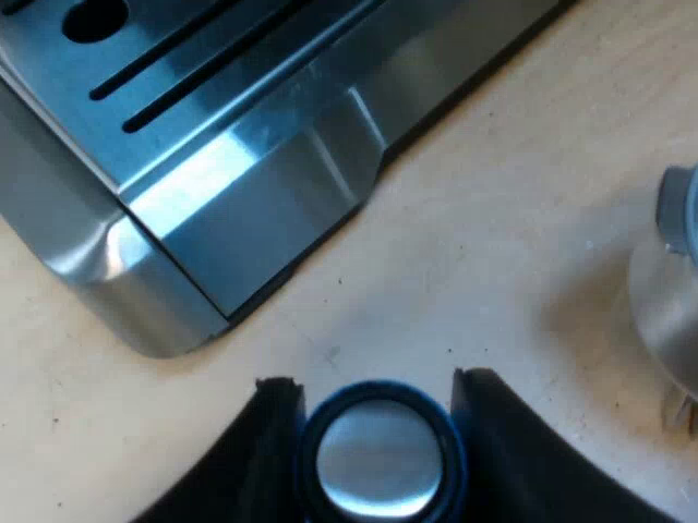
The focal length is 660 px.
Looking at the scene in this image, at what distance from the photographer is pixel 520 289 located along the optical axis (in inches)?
7.70

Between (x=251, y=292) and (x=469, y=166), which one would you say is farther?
(x=469, y=166)

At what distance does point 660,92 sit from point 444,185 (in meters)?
0.079

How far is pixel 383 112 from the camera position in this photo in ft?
0.598

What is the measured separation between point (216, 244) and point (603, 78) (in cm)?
14.6

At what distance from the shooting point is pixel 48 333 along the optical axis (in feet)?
0.679

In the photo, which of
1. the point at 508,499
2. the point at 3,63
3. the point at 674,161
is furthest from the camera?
the point at 674,161

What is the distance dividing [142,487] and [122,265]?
0.067 meters

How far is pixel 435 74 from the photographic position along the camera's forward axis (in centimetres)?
18.9

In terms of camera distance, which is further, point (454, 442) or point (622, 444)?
point (622, 444)

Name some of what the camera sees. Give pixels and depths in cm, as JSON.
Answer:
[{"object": "blue tamper", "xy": [376, 452], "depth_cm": 9.3}]

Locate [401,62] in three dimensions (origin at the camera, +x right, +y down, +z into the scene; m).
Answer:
(0.012, -0.058, 0.177)

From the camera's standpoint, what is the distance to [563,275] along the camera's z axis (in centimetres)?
19.6

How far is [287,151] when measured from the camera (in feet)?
0.546

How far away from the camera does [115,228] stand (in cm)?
15.4

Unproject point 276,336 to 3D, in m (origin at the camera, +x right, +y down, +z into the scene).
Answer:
(-0.024, 0.017, 0.198)

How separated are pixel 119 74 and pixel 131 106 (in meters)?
0.013

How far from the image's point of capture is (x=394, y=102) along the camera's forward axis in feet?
0.601
